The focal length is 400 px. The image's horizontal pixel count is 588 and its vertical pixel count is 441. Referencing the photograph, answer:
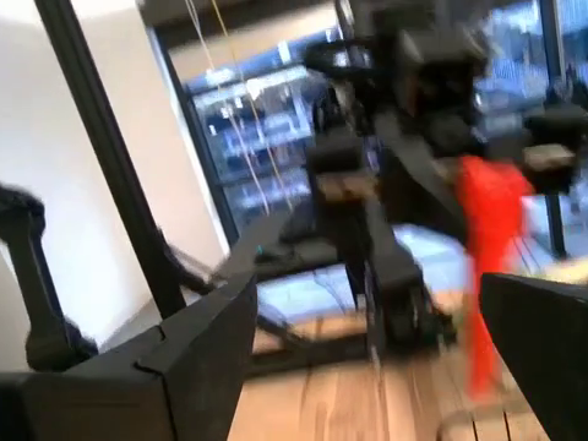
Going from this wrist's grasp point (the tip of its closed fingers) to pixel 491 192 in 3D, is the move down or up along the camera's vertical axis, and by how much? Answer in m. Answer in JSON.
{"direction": "up", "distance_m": 0.033}

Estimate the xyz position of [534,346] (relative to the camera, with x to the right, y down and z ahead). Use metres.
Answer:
(0.049, 0.026, 0.076)

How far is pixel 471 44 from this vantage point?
0.254 m

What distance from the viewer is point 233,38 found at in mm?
3478

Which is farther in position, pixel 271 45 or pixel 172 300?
pixel 271 45

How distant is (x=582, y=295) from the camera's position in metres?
0.071

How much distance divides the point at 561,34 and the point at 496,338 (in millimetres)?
4063

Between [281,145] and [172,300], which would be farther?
[281,145]

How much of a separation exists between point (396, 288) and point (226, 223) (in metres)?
3.368

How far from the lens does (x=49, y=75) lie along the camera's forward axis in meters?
3.144

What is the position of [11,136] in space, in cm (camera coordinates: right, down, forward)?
(-186.8, -55.8, 280.5)

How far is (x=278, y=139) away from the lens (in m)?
3.646

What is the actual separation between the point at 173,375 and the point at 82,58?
0.634 metres

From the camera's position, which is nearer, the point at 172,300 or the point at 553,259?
the point at 172,300

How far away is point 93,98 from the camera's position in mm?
585

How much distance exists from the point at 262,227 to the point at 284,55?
2516mm

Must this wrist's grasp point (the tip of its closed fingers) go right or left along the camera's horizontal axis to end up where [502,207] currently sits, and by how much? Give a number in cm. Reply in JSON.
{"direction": "right", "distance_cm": 8.3}

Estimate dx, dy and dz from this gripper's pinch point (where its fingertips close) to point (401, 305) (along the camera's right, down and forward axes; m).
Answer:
(0.152, 0.118, 0.514)

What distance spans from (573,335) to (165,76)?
387.6 cm

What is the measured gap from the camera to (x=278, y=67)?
11.412 feet

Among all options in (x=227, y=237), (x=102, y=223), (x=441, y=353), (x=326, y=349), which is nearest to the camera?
(x=441, y=353)

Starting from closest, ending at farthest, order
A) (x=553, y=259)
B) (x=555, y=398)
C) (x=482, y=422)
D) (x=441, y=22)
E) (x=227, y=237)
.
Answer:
1. (x=555, y=398)
2. (x=441, y=22)
3. (x=482, y=422)
4. (x=553, y=259)
5. (x=227, y=237)

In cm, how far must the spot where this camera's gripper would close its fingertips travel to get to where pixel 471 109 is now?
21.2

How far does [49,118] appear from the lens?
10.113 feet

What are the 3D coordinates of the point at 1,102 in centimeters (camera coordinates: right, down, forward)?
(-191.9, -78.0, 279.1)

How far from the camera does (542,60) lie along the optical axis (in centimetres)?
315.6

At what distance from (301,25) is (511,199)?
11.690 feet
